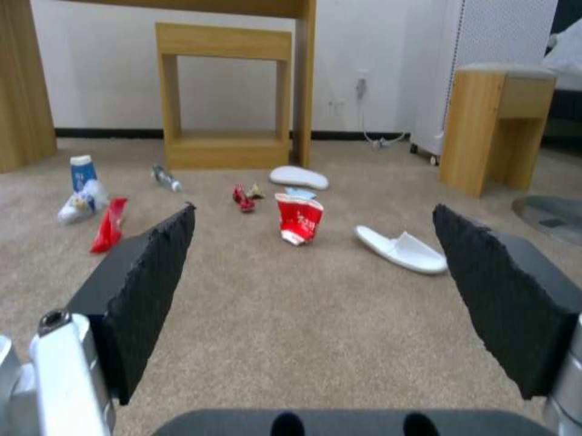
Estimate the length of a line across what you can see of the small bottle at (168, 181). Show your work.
True size ≈ 15.4 cm
Edges: (152, 167), (179, 191)
Size in pixels = √((179 - 152)² + (191 - 167)²) = 36 px
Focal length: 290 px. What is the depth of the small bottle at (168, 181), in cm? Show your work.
Distance = focal length × true size / size in pixels = 290 × 15.4 / 36 = 124.1 cm
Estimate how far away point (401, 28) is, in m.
2.015
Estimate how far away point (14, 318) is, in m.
0.590
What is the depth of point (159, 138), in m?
1.926
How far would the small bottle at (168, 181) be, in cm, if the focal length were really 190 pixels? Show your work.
Distance = focal length × true size / size in pixels = 190 × 15.4 / 36 = 81.3 cm
